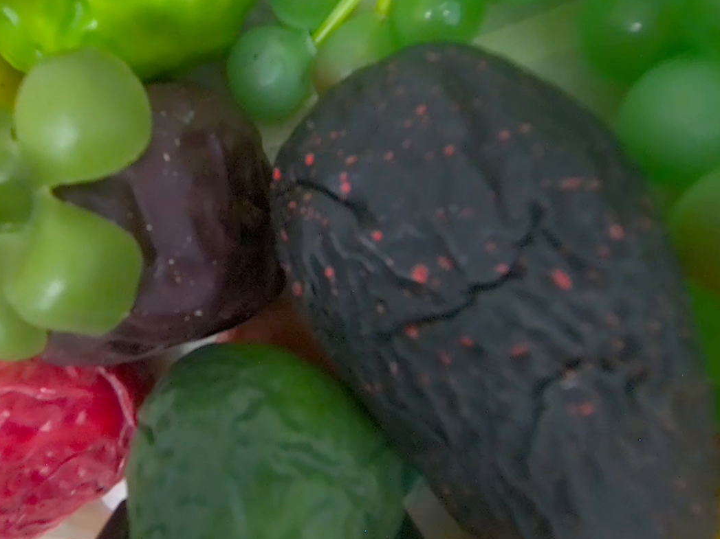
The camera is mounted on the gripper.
When you look at this photo, can you tell me which of the two, the spot at pixel (47,446) or the green cap seen at (82,117), is positioned farther away from the camera that took it? Answer in a sentence. -> Checking the spot at pixel (47,446) against the green cap seen at (82,117), the farther from the camera turns out to be the spot at pixel (47,446).
When you look at this photo, can you tell me which of the two, the dark avocado seen at (487,320) or the spot at pixel (456,33), is positioned farther away from the camera that took it? Answer in a sentence. -> Checking the dark avocado seen at (487,320) against the spot at pixel (456,33), the farther from the camera turns out to be the spot at pixel (456,33).
For this image, determine the depth of the spot at pixel (111,230). A rough figure will do. Answer in a sentence. -> The picture puts the spot at pixel (111,230) at a depth of 2 in.
Depth of the spot at pixel (165,448) from the viewer? A rough figure will do. Answer in a sentence. -> The spot at pixel (165,448) lies at roughly 3 in from the camera.
1 in: is the spot at pixel (429,200) farther than that from the camera? -> Yes.
how far is the spot at pixel (165,448) from the green cap seen at (82,117) in real life
A rough figure will do. Answer in a sentence. -> The actual distance between the green cap seen at (82,117) and the spot at pixel (165,448) is close to 2 in.
Between the spot at pixel (111,230) and the dark avocado seen at (487,320), what's the distance? A rough figure will do. Answer in a sentence. -> Going straight from the spot at pixel (111,230) to the dark avocado seen at (487,320) covers 2 in.
